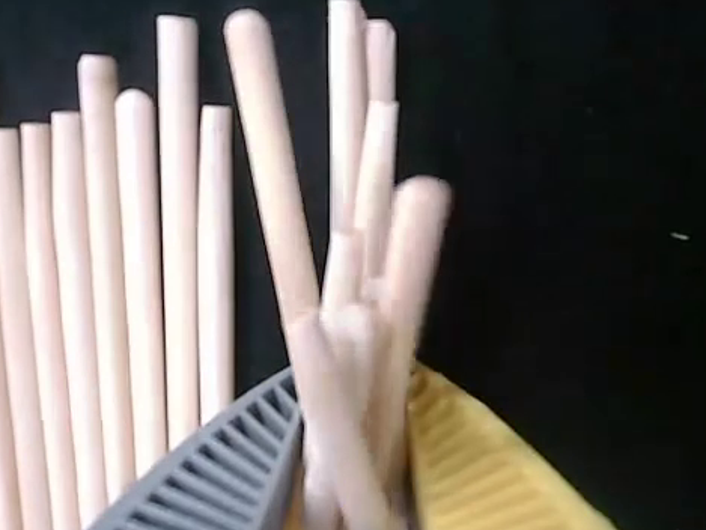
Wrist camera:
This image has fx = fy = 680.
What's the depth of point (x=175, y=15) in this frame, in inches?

Point (x=175, y=15) sits about 4.9 in away.

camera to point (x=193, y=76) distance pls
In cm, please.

It's roughly 12.7 cm from the lens.

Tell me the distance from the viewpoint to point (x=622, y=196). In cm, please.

Its depth is about 12.1 cm.

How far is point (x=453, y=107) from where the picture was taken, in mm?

About 120 mm.

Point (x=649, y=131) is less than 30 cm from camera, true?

Yep.

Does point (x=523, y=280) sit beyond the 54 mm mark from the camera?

Yep.

